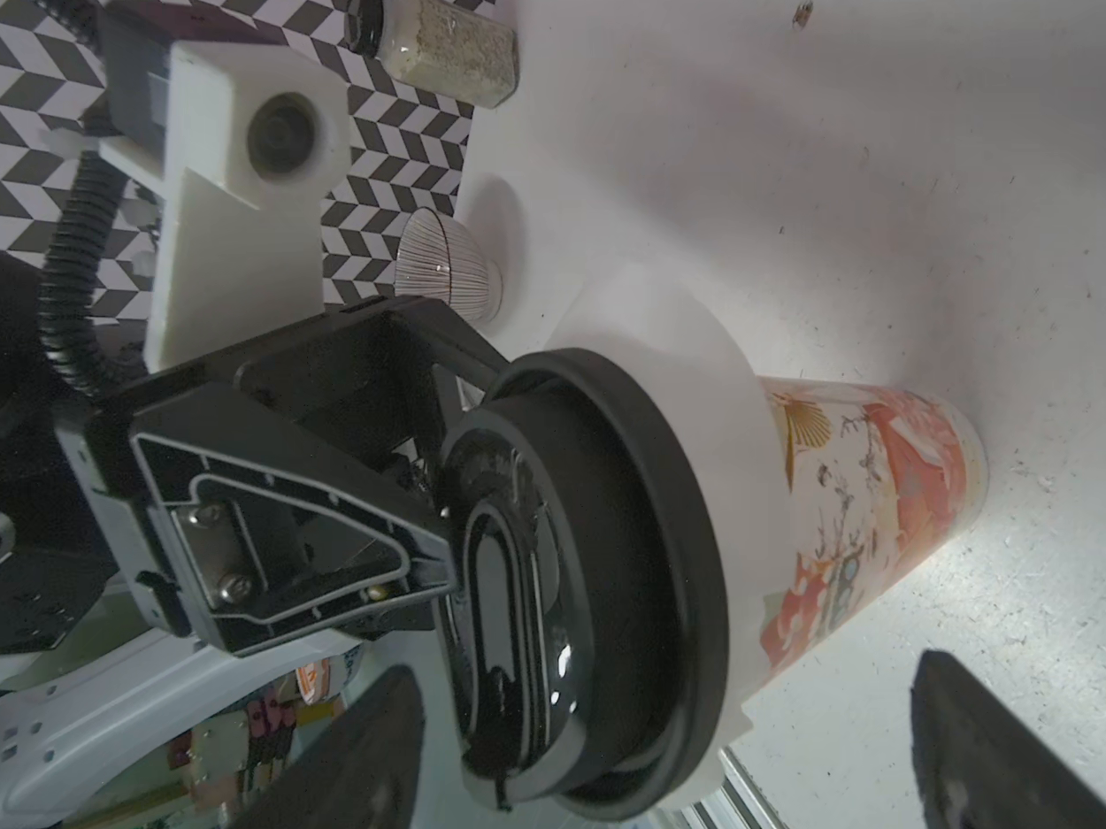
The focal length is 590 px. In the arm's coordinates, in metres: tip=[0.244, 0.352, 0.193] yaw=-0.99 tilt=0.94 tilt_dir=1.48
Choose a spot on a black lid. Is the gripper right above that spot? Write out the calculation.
Black lid: pixel (618, 538)
Going straight down, the gripper lands at: (641, 687)
Error right in the picture ≈ -0.003 m
Error up in the picture ≈ 0.023 m
Picture right, in the arm's axes = (cos(yaw), sin(yaw)) = (cos(-0.99), sin(-0.99)) = (0.549, -0.836)
Picture up, in the arm's axes = (-sin(yaw), cos(yaw)) = (0.836, 0.549)
Move = error right * picture right + error up * picture up = -0.003 * (0.549, -0.836) + 0.023 * (0.836, 0.549) = (0.018, 0.015) m
Goal = tip + move = (0.244, 0.352) + (0.018, 0.015) = (0.262, 0.367) m
Length of the move = sqrt(0.018^2 + 0.015^2) = 0.023 m
Lined up (within 0.02 m)? 0.023 >= 0.02, so no
